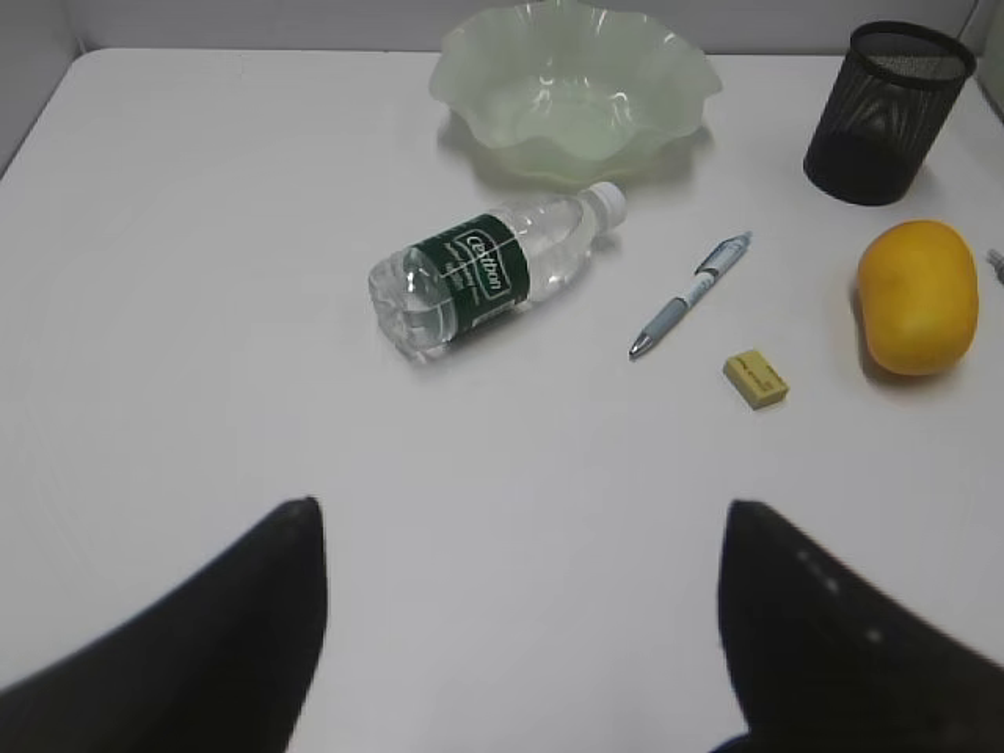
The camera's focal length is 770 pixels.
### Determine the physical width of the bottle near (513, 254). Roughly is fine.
0.05 m

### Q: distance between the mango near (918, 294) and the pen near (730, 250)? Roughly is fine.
0.12 m

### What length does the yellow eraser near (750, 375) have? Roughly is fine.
0.03 m

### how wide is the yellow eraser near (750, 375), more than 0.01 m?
Yes

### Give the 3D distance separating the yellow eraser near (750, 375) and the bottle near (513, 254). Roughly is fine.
0.15 m

